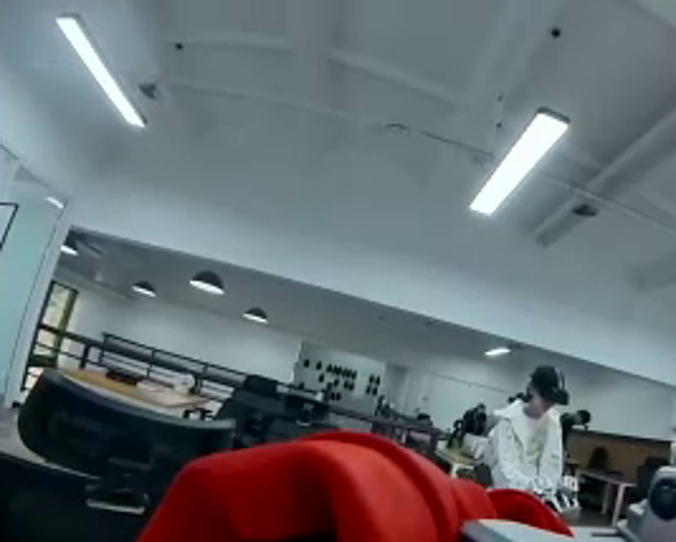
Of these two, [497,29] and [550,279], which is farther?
[550,279]

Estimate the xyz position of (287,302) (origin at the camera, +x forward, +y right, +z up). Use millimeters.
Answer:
(6162, -813, -494)

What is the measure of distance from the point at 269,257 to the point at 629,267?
4.652 m

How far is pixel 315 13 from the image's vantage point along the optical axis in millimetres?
2933

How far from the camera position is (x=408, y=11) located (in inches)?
106.56

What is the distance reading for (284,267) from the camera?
4319mm

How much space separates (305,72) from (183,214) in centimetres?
211.0

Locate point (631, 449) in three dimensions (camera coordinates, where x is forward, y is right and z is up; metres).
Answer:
(4.306, 4.431, -2.635)

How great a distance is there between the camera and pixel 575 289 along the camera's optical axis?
427.0 centimetres

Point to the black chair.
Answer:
[79, 490]

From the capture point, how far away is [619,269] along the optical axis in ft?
14.254

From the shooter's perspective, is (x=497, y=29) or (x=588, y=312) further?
(x=588, y=312)

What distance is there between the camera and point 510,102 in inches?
120.05

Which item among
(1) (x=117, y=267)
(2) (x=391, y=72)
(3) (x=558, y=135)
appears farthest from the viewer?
(1) (x=117, y=267)

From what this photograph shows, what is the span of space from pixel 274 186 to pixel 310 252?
93.1cm

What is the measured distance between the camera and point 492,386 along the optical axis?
543.5cm

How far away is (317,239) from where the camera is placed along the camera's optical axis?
14.509ft

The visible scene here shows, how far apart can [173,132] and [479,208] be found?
393.7cm
